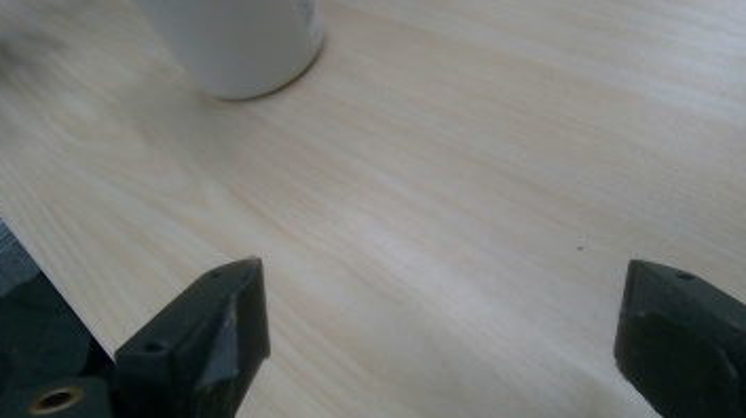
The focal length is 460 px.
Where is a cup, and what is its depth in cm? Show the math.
Location: (241, 39)
Endpoints: (170, 48), (320, 48)
Span in pixels = 320 - 170 = 150 px
Actual span ≈ 6.5 cm
Distance = focal length · actual span / span in pixels = 460 · 6.5 / 150 = 19.9 cm
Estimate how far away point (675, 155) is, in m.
0.15
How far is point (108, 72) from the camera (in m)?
0.26
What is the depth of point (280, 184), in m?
0.19
